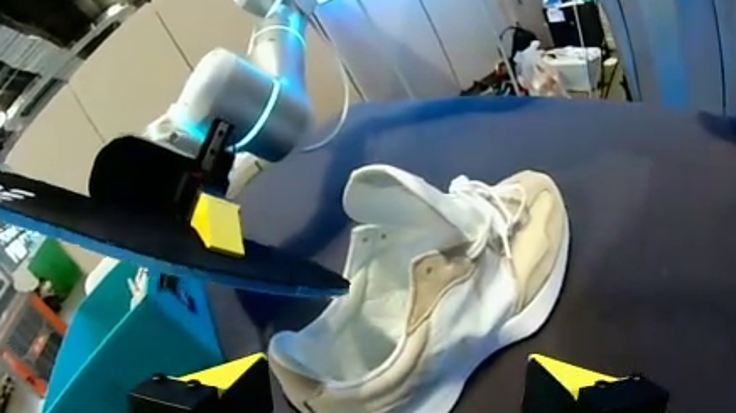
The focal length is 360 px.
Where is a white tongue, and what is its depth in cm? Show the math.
Pixel: (382, 196)
Edge pixels: (346, 185), (476, 227)
Span in the image = √((476 − 346)² + (227 − 185)²) = 137 px
True span ≈ 8.9 cm
Depth = focal length × true span / span in the image = 360 × 8.9 / 137 = 23.4 cm
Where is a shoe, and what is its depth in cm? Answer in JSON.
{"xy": [454, 272], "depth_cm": 21.9}
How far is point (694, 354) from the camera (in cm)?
17.3
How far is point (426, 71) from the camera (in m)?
2.458
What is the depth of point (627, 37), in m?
0.623
